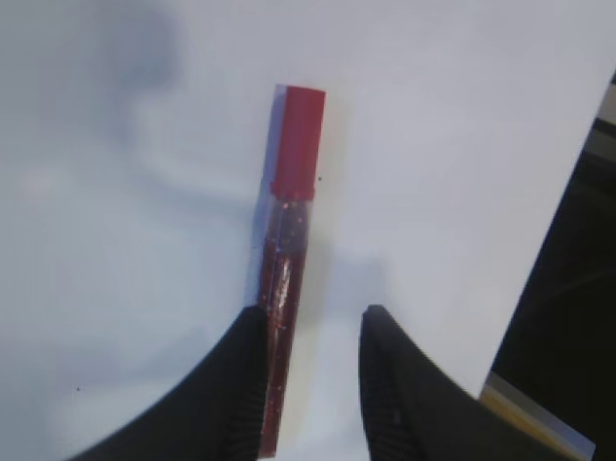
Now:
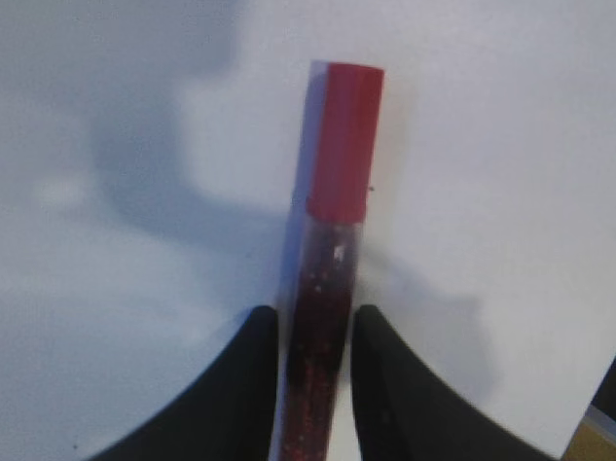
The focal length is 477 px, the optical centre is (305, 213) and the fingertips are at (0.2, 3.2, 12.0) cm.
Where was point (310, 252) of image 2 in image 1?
[273, 223]
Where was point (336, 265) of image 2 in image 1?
[292, 233]
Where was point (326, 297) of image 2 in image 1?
[284, 258]
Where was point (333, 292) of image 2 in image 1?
[289, 255]
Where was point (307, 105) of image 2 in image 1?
[272, 115]
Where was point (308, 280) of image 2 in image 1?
[271, 244]
